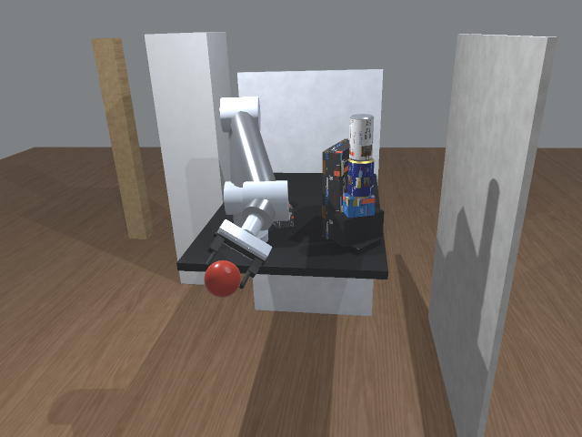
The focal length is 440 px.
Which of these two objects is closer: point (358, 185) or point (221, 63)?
point (358, 185)

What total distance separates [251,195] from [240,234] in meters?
0.123

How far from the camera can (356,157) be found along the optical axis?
125.2 centimetres

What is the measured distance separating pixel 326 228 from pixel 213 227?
1.348 ft

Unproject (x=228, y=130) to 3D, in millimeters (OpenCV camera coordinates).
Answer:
(-190, -267, 1351)

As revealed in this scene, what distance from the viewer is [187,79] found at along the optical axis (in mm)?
2256

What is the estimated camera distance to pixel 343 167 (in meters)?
1.352

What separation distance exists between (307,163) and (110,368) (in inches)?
52.35

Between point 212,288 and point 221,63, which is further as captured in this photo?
point 221,63

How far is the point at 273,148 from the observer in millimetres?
2097

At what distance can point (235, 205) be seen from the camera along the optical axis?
134.5cm

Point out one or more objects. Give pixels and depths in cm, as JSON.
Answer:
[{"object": "box", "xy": [358, 206], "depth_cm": 130.6}, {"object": "can", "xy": [361, 137], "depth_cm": 122.5}]

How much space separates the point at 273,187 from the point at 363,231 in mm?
373

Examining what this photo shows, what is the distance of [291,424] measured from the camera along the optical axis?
1.739 meters

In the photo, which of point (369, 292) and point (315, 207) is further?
point (369, 292)

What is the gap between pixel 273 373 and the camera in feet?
6.570

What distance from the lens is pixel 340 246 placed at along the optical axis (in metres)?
1.375

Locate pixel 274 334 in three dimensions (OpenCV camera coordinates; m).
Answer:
(-0.086, 0.591, 2.262)
